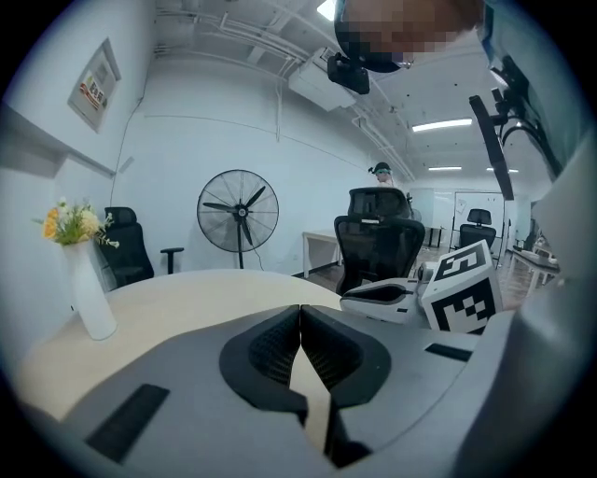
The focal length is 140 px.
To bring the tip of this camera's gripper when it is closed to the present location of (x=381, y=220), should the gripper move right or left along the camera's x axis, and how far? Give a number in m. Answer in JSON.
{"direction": "right", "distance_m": 0.435}

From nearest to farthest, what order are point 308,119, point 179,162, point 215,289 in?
point 215,289
point 179,162
point 308,119

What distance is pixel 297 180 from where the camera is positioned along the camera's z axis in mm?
2111

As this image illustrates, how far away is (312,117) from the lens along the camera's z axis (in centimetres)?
211.2

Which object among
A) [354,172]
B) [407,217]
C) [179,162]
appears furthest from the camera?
[354,172]

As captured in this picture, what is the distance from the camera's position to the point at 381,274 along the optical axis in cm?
78.8

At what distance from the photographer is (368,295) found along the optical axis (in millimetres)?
195

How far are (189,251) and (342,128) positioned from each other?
3.652 metres

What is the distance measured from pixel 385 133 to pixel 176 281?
17.273 ft

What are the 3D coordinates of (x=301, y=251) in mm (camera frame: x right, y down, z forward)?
(61, 266, 2352)

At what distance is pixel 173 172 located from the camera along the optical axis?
1.125 m

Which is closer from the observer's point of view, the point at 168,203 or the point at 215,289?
the point at 215,289

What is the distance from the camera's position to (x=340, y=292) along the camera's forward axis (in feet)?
3.331

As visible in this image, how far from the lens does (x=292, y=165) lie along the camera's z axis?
6.621 feet

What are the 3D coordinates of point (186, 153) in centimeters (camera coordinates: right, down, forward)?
(-121.8, -89.6, 116.1)

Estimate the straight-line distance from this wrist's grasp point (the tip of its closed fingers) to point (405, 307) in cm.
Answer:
11.4

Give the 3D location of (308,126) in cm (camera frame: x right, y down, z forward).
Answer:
(17.6, -190.1, 208.4)

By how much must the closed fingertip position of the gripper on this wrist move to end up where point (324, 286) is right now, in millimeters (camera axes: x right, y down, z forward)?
(402, 742, 2021)

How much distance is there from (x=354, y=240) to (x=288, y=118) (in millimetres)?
2189

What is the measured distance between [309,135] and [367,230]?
2.186 metres

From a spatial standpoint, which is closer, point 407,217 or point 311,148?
point 407,217

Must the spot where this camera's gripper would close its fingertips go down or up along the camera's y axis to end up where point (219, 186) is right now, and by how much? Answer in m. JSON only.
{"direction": "up", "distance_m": 0.515}

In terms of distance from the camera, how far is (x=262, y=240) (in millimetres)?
1496

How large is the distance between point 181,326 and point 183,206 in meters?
1.447

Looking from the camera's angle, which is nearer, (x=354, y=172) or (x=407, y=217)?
(x=407, y=217)

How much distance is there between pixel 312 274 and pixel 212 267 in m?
1.663

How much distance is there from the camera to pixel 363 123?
7.581 feet
